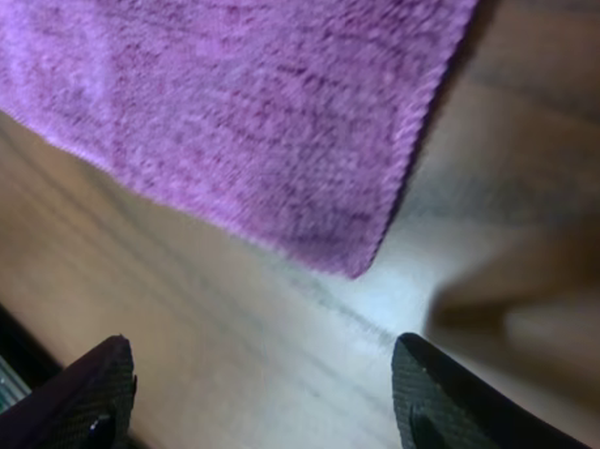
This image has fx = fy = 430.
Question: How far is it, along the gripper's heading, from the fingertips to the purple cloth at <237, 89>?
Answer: 3.9 cm

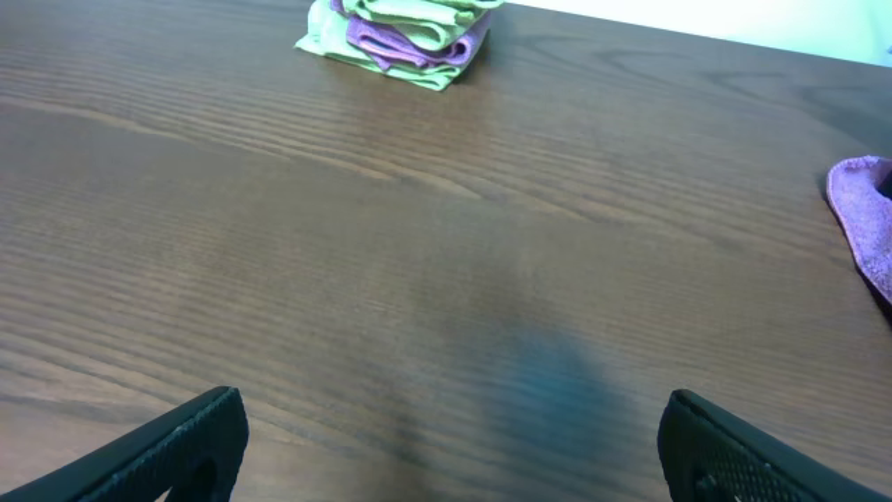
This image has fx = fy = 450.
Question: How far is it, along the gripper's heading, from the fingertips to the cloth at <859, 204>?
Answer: 24.5 cm

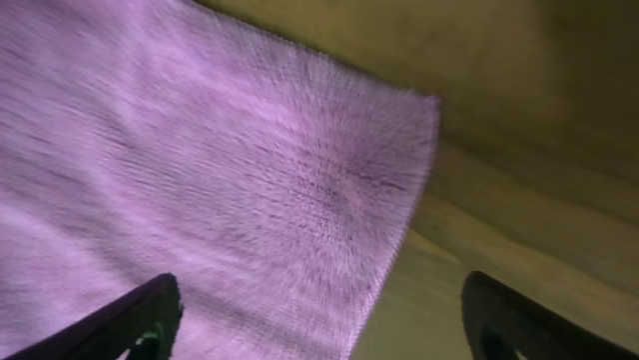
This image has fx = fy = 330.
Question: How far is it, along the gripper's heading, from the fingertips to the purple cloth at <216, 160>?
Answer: 7.6 cm

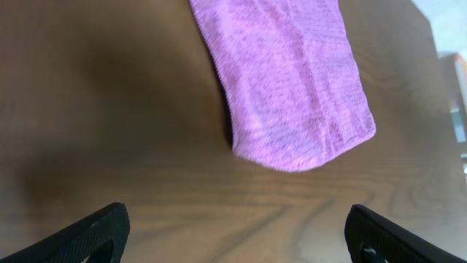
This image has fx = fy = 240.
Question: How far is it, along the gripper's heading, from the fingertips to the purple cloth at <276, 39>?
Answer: 22.2 cm

